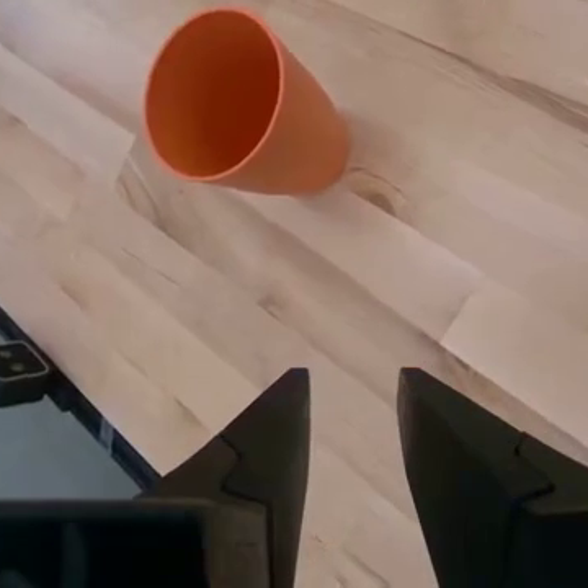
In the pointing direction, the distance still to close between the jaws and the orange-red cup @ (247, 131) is 23.4 centimeters.
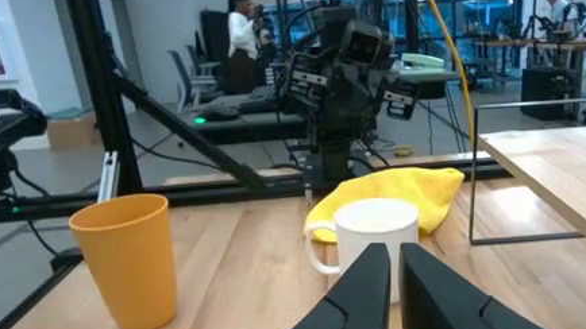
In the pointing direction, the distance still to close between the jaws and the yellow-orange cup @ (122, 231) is 24.8 centimeters.
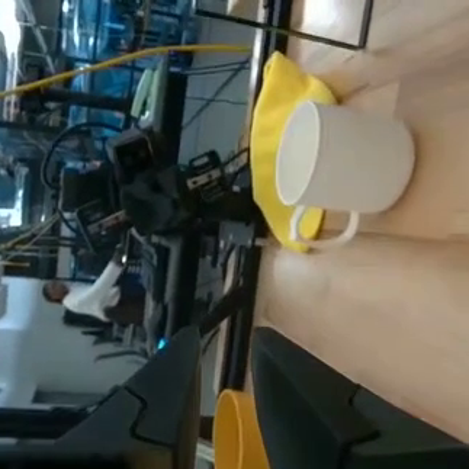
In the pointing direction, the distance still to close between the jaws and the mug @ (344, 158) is 26.6 centimeters.
